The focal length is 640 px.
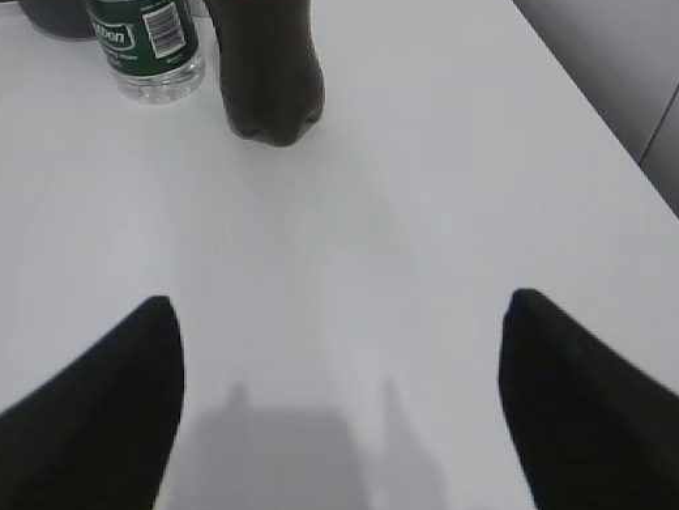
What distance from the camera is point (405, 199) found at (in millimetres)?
330

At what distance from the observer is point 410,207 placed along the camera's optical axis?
32.7cm

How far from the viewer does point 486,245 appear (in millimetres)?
312

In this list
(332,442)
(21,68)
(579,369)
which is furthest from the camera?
(21,68)

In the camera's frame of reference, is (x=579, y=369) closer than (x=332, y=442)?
Yes

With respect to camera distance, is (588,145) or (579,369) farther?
(588,145)

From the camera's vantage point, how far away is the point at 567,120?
35.7 centimetres

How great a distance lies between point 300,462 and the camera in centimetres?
26.0

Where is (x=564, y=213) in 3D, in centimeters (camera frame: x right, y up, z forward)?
(11.3, 2.1, 32.1)

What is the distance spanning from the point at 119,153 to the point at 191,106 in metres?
0.050

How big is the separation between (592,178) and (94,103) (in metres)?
0.286

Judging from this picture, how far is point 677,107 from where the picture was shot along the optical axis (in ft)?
1.220

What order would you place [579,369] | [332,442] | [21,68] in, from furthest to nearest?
1. [21,68]
2. [332,442]
3. [579,369]

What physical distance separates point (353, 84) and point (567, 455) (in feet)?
1.038

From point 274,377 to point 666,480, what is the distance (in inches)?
8.76

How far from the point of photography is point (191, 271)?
0.311 meters

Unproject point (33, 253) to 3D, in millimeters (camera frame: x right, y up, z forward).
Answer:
(-151, 1, 322)

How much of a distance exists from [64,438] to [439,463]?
0.203m

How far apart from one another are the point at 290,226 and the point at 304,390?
0.282 feet

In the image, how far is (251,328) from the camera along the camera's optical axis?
0.955 feet

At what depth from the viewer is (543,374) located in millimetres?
100

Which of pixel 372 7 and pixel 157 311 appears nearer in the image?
pixel 157 311

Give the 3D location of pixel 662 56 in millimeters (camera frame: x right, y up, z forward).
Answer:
(190, 116, 368)
